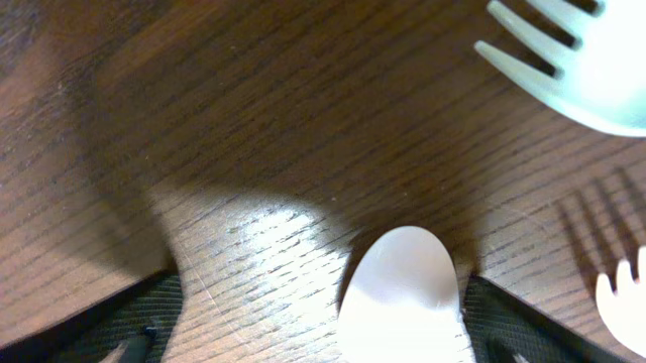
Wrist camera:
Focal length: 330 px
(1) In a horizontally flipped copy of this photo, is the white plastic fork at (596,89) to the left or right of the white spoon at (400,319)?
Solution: left
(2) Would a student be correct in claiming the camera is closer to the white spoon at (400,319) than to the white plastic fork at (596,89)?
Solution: no
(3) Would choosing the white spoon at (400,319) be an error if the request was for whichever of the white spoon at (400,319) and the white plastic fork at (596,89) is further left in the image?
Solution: no
